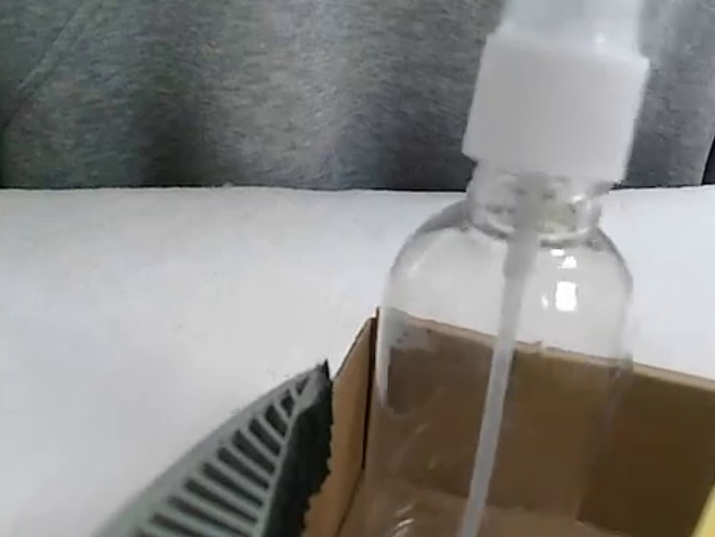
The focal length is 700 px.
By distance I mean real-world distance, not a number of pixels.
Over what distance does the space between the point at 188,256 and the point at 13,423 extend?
3.39 inches

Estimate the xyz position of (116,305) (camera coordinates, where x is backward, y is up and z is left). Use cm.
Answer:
(-24.8, -1.3, 8.4)

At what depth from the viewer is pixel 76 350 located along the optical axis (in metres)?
0.23

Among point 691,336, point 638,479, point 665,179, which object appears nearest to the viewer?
point 638,479

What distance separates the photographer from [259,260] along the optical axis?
274 millimetres

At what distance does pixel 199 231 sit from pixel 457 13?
0.461ft

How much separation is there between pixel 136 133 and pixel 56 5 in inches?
2.46

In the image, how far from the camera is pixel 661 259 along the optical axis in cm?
29.4

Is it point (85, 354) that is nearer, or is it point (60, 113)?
point (85, 354)

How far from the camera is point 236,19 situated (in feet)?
0.93

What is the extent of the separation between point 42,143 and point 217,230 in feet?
0.36

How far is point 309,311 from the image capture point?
25.9 centimetres

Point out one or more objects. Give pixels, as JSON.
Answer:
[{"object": "clear plastic bottle", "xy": [511, 319]}]

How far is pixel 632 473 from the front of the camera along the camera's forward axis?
0.18 m

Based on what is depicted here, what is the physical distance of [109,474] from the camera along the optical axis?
0.667 ft

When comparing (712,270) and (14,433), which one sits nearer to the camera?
(14,433)

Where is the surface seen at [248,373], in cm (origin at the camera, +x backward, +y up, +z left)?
(-23.6, -3.5, 3.6)

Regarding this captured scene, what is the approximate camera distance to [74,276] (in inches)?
10.03
